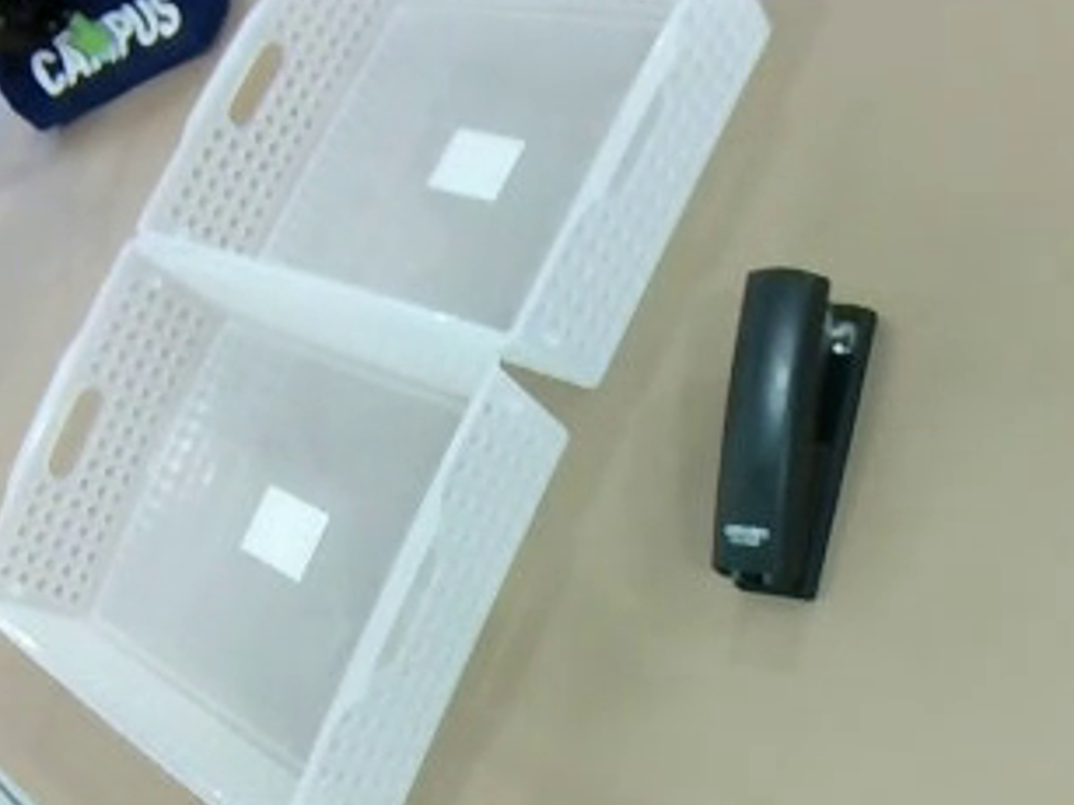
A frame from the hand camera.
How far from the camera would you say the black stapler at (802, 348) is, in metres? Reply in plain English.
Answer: Seen from the camera, the black stapler at (802, 348) lies at a depth of 0.448 metres.
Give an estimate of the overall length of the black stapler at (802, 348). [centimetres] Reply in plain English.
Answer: The longest measurement of the black stapler at (802, 348) is around 11.3 centimetres.
